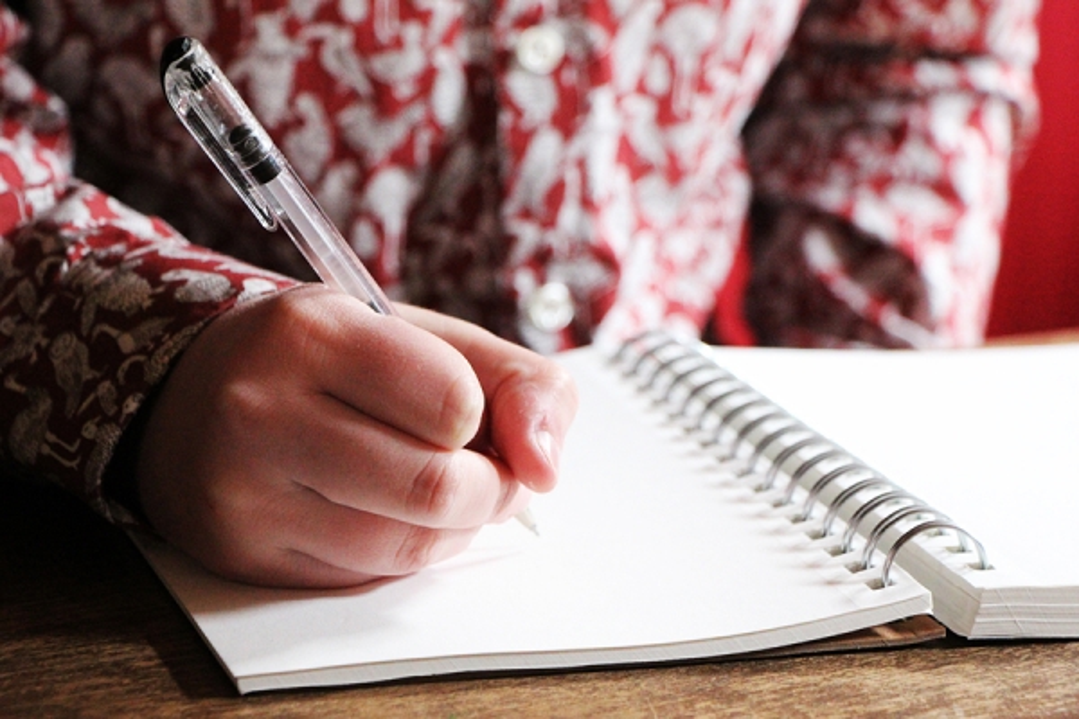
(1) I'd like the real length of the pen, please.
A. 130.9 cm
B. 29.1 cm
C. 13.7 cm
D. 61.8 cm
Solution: C
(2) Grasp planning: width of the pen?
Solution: 1.3 cm
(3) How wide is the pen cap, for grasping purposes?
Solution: 1.3 cm
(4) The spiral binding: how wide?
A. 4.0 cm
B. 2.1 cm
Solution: B
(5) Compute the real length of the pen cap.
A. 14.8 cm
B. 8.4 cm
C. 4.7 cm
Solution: C
